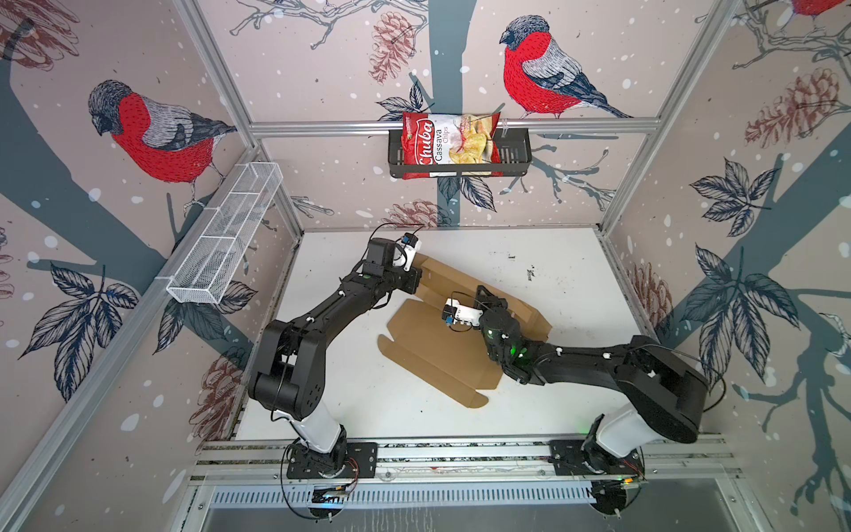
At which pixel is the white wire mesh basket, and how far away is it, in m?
(207, 273), 0.710 m
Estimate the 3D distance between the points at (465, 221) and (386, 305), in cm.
58.4
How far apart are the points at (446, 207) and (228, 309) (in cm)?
76.4
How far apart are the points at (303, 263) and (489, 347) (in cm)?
76.0
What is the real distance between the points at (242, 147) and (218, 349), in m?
0.577
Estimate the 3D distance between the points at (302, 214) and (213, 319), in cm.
51.7
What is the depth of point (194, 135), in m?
0.769
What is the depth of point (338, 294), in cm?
60.1
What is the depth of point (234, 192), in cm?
84.1
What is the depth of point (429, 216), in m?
1.244
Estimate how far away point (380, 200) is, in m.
1.185
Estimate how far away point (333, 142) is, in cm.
101.3
